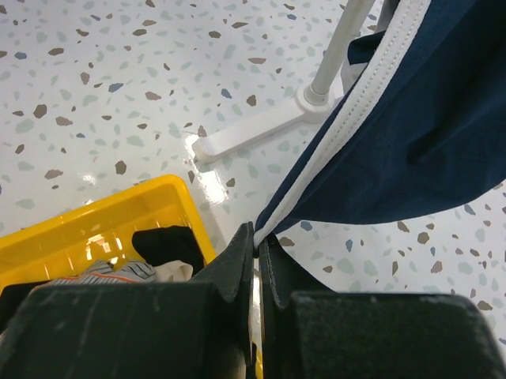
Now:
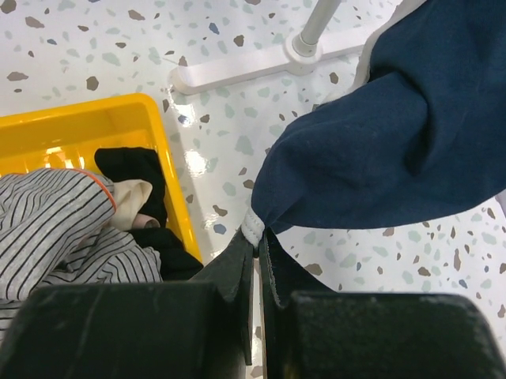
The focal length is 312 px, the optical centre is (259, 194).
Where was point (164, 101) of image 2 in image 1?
[190, 172]
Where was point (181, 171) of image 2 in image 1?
[215, 240]
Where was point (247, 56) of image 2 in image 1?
[261, 114]
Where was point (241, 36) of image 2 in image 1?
[253, 96]
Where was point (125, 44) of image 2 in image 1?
[146, 125]
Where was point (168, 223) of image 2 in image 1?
hidden
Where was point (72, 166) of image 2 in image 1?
[111, 252]
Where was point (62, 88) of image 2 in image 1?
[94, 177]
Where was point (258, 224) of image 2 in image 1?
moved
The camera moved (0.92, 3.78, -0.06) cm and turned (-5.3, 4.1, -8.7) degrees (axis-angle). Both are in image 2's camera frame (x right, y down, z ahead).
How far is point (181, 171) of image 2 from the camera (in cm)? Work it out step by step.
Match in image 1: (215, 240)
Lens distortion: small
Corrected for the turn = (215, 240) rotated by (5.3, -4.1, 8.7) degrees = (188, 202)
Parallax in y = 202 - 171 = 31 px
Pixels from centre = 202 - 194 = 8 px
Depth = (focal length * move down - pixels from centre * move ahead) / parallax = (312 * 3.78 - 8 * (-0.06)) / 31 = (1179.36 - (-0.48)) / 31 = 1179.84 / 31 = 38.1 cm
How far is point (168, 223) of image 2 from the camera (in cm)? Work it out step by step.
Match in image 1: hidden, so can't triangulate
Depth ≈ 33.4 cm
